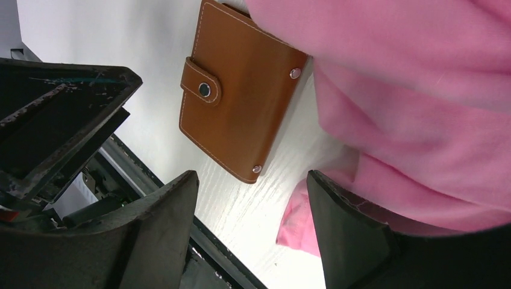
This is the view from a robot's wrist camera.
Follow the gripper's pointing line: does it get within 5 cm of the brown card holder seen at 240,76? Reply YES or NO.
YES.
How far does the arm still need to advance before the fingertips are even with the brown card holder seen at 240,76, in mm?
Approximately 53 mm.
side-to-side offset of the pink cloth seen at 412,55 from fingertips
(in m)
Right: 0.057 m.
